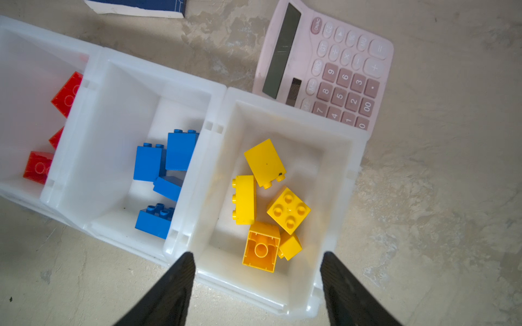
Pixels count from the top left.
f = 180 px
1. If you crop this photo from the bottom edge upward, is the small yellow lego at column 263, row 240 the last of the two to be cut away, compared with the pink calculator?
No.
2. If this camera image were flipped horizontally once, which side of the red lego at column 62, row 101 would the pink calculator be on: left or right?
Left.
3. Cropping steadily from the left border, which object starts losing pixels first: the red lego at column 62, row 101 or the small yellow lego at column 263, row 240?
The red lego.
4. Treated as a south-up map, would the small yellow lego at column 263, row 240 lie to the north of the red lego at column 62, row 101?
Yes.
